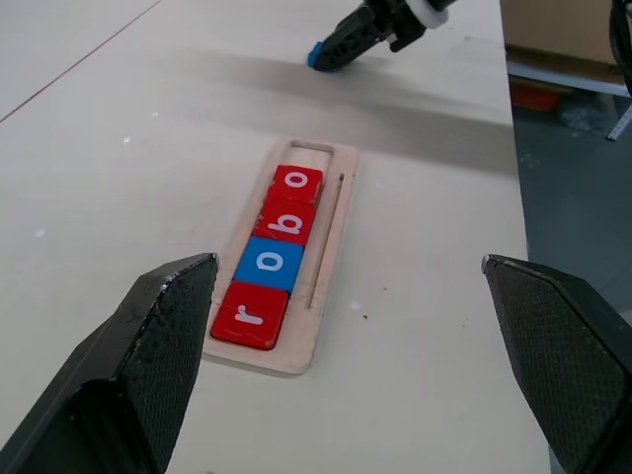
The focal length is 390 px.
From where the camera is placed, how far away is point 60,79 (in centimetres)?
29.7

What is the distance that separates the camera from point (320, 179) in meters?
0.242

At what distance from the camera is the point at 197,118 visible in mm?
279

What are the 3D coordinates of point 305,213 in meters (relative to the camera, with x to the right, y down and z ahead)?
(-0.006, -0.014, 0.225)

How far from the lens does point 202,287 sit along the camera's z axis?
9.1 cm

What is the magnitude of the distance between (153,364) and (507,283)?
0.077 meters

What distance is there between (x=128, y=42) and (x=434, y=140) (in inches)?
10.80

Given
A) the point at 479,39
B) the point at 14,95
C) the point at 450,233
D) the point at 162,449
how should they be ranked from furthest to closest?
the point at 479,39 > the point at 14,95 > the point at 450,233 > the point at 162,449

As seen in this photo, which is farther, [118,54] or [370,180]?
[118,54]

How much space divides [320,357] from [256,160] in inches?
5.42

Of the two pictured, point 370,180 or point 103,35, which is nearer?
point 370,180

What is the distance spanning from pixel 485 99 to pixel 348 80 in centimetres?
11.7

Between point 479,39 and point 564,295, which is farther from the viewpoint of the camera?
point 479,39

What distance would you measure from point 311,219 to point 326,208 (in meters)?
0.016

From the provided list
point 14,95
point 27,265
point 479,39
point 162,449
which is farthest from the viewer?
point 479,39

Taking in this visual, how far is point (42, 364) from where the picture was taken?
0.534ft

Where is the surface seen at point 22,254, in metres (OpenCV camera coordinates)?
(-0.151, 0.008, 0.197)

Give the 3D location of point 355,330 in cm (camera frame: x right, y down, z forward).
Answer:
(1.9, 4.4, 18.9)

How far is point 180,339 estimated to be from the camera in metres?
0.077

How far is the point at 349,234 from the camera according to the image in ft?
0.743

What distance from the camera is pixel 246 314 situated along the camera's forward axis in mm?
183

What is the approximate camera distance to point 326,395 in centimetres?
16.9

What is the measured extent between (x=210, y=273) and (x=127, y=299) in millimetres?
28
